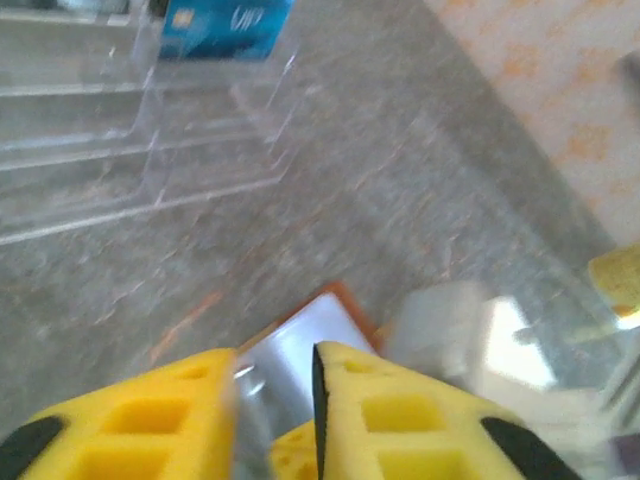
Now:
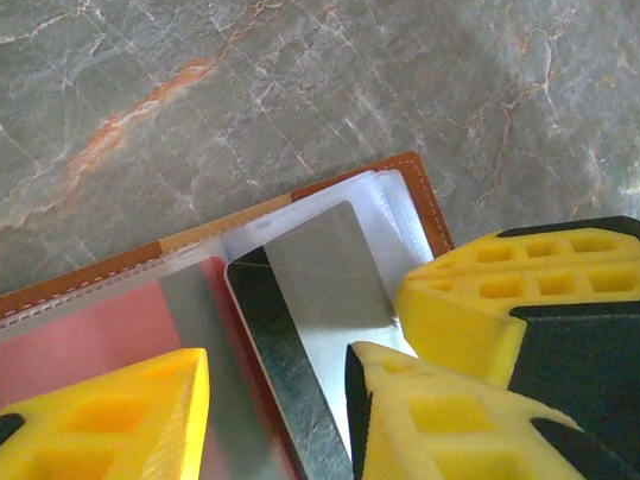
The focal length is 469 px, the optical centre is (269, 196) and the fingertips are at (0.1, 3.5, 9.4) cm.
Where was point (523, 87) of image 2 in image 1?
[427, 277]
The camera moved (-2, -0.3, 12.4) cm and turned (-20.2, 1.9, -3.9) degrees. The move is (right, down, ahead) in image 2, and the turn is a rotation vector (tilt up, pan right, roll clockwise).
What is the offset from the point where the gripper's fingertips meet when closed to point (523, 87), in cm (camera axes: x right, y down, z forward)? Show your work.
Same point in image 1: (427, 277)
Lens distortion: small
Corrected for the turn = (427, 277) rotated by (20.2, -1.9, 3.9) degrees = (409, 120)
Shift in x = 409 - 523 = -114 px
Pixels from centre = 409 - 269 = 140 px
Depth = (focal length * move right - pixels from centre * move ahead) / shift = (469 * (-2) - 140 * 12.4) / (-114) = (-938 - 1736) / (-114) = -2674 / (-114) = 23.5 cm
Right of the camera = (x - centre x) * depth / focal length = (523 - 269) * 23.5 / 469 = 12.7 cm
Down from the camera = (y - centre y) * depth / focal length = (87 - 196) * 23.5 / 469 = -5.5 cm
From the fingertips = (right, down, depth) - fingertips = (12.7, -5.5, 23.5) - (0.1, 3.5, 9.4) = (12.6, -9.0, 14.1) cm
Would the fingertips close on that exact spot? no
